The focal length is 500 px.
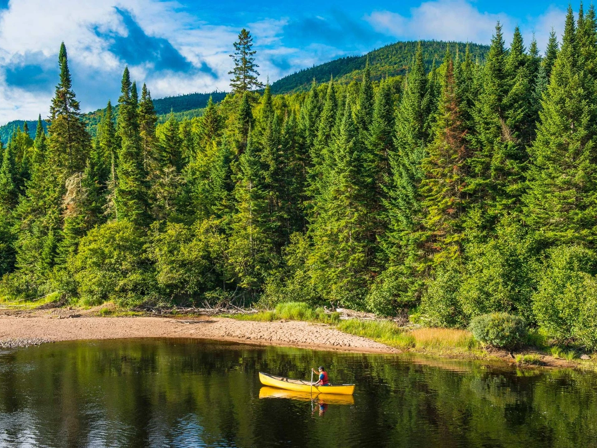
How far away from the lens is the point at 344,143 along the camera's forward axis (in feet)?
182

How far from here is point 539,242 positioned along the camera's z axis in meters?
43.8

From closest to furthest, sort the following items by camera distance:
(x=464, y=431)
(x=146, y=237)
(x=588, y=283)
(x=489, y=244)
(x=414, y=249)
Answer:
(x=464, y=431)
(x=588, y=283)
(x=489, y=244)
(x=414, y=249)
(x=146, y=237)

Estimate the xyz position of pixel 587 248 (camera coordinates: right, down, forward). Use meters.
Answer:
(24.85, 2.09, 42.32)

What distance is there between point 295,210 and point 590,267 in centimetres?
3928

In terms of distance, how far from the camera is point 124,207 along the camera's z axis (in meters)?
64.4

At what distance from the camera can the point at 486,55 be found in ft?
188

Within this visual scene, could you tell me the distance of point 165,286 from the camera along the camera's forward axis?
57673 mm

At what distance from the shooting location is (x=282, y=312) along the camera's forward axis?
5121cm

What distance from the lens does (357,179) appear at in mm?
54525

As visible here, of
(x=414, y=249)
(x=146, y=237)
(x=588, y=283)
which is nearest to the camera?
(x=588, y=283)

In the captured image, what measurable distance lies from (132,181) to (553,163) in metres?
49.0

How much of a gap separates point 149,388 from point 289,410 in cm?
886

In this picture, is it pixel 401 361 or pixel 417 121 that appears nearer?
pixel 401 361

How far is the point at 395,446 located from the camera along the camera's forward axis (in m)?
20.0

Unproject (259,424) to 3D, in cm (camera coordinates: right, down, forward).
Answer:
(-181, 924, 2290)

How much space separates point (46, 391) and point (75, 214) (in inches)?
1754

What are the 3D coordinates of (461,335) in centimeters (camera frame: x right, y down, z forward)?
(1262, 866, 3824)

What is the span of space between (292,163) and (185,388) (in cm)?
4679

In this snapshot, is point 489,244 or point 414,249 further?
point 414,249

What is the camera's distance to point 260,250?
61462 millimetres

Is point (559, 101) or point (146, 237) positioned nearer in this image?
point (559, 101)

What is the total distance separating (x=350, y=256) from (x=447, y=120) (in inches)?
706
